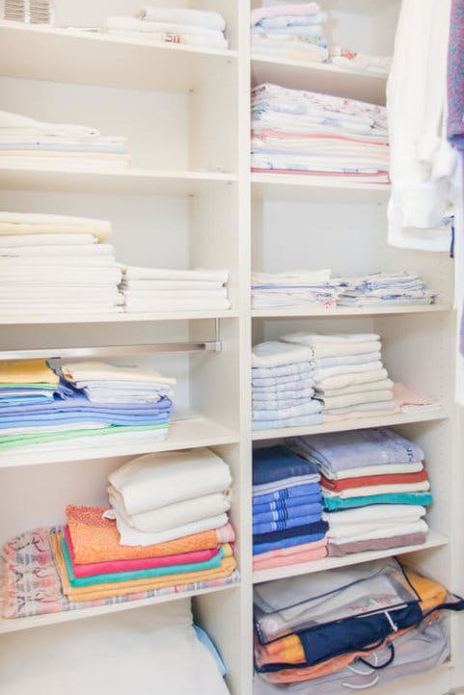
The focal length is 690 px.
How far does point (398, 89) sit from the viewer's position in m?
1.44

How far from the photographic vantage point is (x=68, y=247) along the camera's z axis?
1643 mm

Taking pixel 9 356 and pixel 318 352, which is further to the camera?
pixel 318 352

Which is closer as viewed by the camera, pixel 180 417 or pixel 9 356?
pixel 9 356

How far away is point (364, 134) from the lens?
1.95 metres

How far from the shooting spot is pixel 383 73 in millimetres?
1913

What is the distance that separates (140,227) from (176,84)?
1.38 feet

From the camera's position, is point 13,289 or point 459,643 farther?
point 459,643

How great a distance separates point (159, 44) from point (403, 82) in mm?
610

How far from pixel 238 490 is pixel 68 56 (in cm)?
117

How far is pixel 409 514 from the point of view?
1992 mm

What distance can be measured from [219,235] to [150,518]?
753 mm

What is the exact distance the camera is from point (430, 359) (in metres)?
2.07

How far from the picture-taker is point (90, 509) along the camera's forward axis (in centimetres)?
188

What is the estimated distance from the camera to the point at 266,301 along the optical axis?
183 cm

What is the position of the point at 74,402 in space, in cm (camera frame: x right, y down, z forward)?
(-37, 13, 166)

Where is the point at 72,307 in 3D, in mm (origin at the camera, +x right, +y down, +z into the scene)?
(-372, -92, 1635)

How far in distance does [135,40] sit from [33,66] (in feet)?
1.04

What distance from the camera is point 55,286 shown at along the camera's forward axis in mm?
1627

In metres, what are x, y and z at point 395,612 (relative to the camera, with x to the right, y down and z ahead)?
(0.46, 0.74, 1.91)

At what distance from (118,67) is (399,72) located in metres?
0.77
